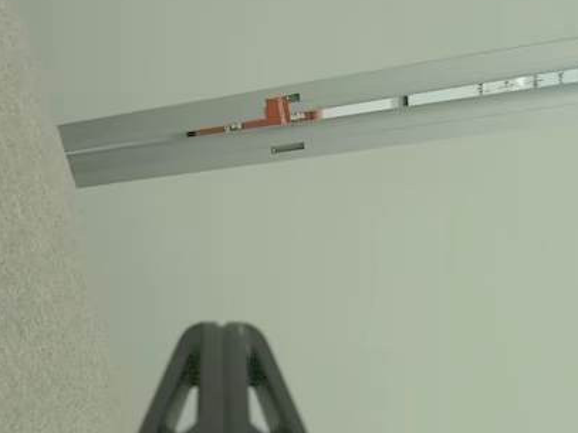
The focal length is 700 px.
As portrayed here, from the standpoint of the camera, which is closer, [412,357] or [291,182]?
[291,182]

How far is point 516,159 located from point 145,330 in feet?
1.519

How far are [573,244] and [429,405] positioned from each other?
0.261m

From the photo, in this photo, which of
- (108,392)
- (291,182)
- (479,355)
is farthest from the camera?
(479,355)

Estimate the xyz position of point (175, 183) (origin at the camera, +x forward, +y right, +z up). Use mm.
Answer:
(769, -126, 37)

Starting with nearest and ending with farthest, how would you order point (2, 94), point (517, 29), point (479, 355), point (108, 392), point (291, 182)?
point (2, 94)
point (108, 392)
point (517, 29)
point (291, 182)
point (479, 355)

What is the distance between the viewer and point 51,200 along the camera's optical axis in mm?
361

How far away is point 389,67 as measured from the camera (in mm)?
721

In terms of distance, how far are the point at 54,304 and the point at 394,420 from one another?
25.70 inches

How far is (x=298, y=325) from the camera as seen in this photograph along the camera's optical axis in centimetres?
84.1

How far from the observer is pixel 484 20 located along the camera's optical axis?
70.1 centimetres

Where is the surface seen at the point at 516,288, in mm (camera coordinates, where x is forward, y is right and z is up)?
(817, 256, -84)

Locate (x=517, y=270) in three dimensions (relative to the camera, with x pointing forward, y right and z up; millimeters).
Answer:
(808, 254, -62)

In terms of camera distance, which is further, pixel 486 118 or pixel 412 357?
pixel 412 357

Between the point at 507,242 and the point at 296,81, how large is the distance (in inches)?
11.51

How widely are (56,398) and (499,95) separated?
21.93 inches

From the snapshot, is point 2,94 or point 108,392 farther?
point 108,392

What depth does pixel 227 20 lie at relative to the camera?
0.701 m

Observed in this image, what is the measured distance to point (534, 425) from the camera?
0.894 metres

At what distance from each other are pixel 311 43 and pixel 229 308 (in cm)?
31.7

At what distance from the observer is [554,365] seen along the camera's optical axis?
2.814 feet

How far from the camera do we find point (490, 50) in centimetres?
71.2

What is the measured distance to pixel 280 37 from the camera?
70.9 cm
